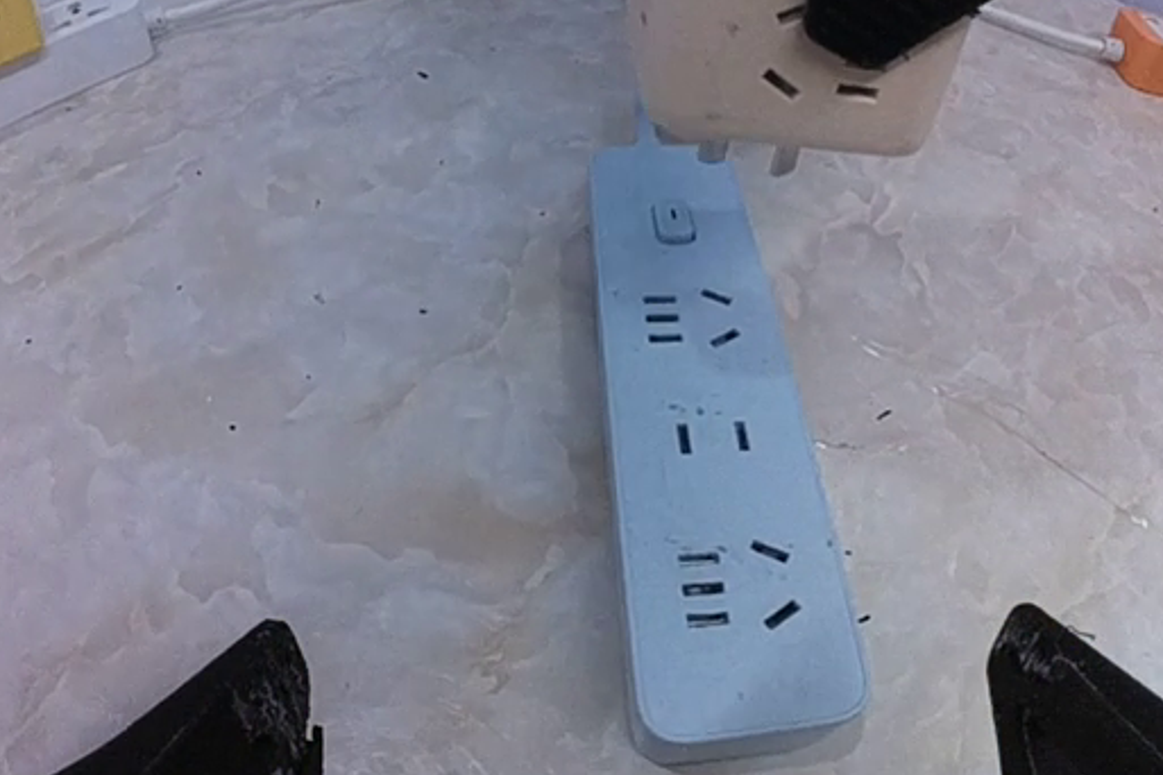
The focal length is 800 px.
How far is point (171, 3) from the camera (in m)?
0.374
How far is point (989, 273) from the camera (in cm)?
25.6
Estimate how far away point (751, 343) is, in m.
0.189
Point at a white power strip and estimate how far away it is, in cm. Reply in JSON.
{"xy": [742, 642], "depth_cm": 13.5}
